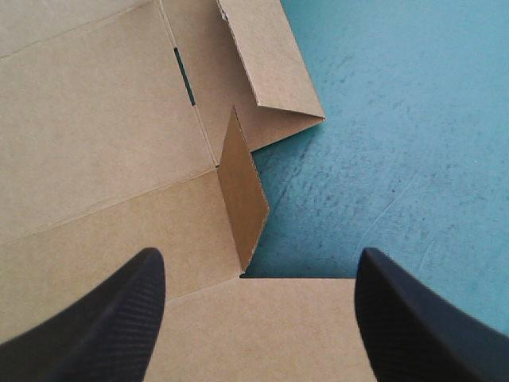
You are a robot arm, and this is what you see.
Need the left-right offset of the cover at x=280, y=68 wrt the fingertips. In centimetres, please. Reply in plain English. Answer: Measured sideways from the fingers, the position of the cover at x=280, y=68 is 1.7 cm right.
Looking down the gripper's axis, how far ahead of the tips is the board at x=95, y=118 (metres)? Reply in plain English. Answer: The fingertips would come level with the board at x=95, y=118 after a forward move of 0.255 m.
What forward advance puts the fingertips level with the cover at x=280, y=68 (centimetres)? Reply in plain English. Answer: The forward offset of the cover at x=280, y=68 from the gripper's fingertips along the gripper's axis is 18.6 cm.
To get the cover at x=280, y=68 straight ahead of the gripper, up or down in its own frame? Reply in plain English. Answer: In gripper coordinates, pointing straight at the cover at x=280, y=68 requires the gripper to move up.
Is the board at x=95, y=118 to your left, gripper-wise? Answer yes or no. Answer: yes
